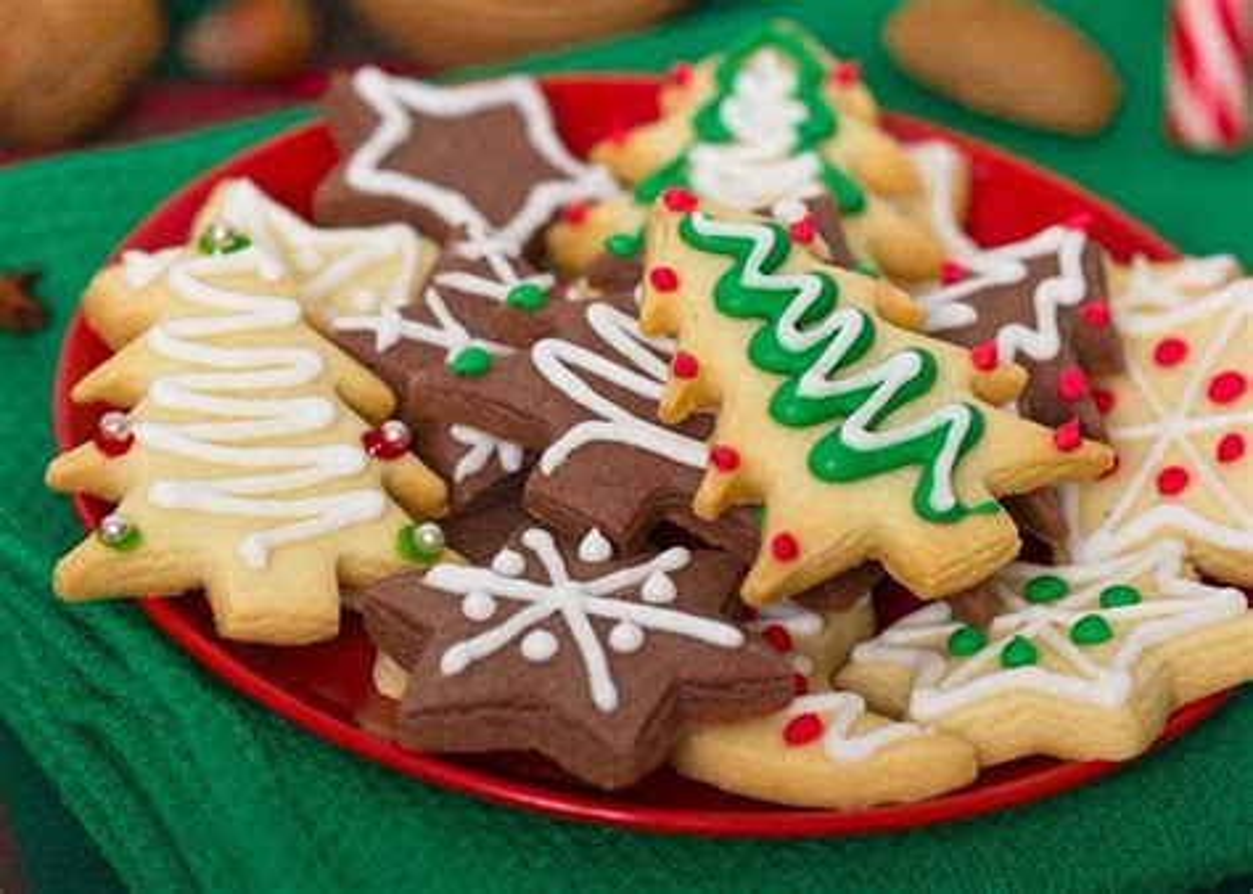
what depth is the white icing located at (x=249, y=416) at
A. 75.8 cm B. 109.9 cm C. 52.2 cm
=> C. 52.2 cm
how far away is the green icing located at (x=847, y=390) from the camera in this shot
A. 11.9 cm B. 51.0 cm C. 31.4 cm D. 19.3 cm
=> B. 51.0 cm
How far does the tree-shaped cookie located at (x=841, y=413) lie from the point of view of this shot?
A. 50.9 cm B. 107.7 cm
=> A. 50.9 cm
